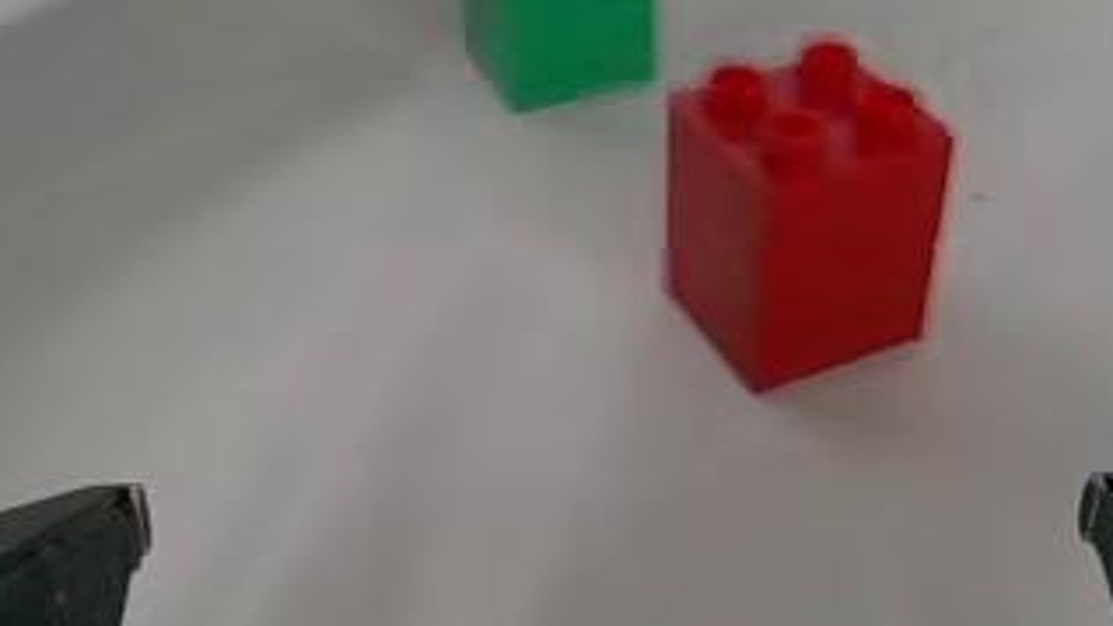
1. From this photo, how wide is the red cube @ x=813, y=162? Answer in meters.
0.04 meters, roughly.
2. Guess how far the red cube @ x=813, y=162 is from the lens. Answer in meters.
The depth is 0.19 meters.
